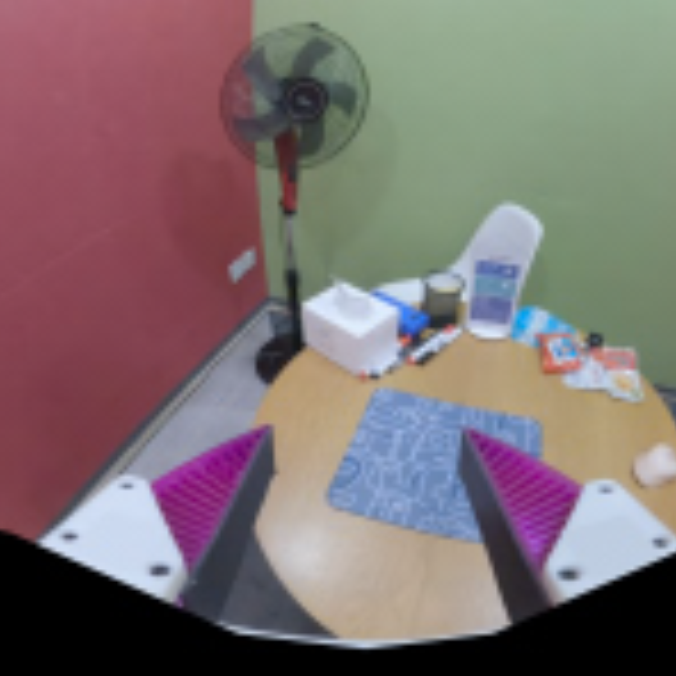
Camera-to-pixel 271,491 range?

Maybe 55cm.

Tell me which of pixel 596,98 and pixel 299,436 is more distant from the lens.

Pixel 596,98.

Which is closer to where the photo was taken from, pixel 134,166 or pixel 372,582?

pixel 372,582

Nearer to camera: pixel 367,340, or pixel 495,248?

That's pixel 367,340.

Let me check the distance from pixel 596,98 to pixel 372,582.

roughly 149cm

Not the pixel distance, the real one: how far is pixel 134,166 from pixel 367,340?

About 98cm.

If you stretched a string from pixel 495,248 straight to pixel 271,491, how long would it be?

Approximately 103cm.

